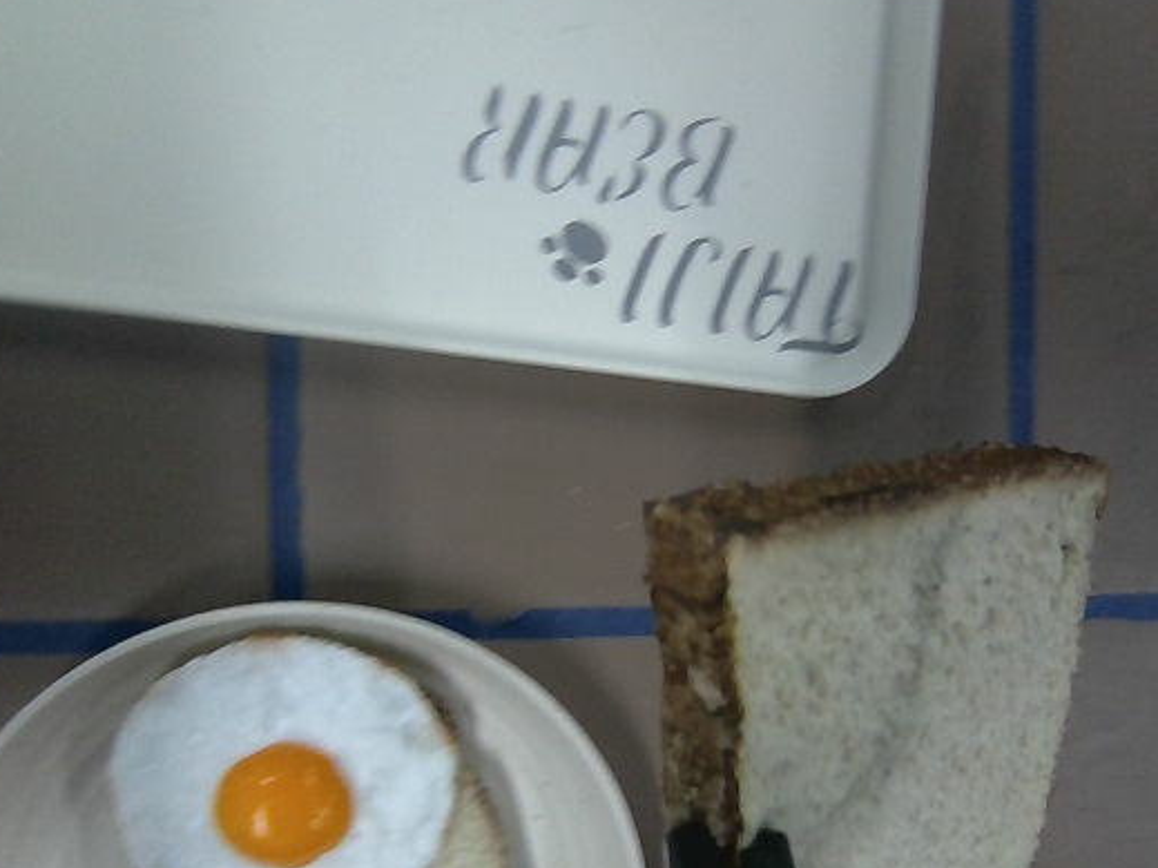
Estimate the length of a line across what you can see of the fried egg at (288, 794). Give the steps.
True size ≈ 9.3 cm
Edges: (123, 726), (434, 855)
Size in pixels = √((434 - 123)² + (855 - 726)²) = 337 px
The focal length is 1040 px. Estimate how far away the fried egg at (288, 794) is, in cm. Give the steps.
Depth = focal length × true size / size in pixels = 1040 × 9.3 / 337 = 28.7 cm
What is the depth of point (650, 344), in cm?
33.2
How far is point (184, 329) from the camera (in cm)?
30.4
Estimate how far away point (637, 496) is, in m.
0.335
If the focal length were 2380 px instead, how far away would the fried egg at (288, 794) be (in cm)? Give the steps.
Depth = focal length × true size / size in pixels = 2380 × 9.3 / 337 = 65.7 cm
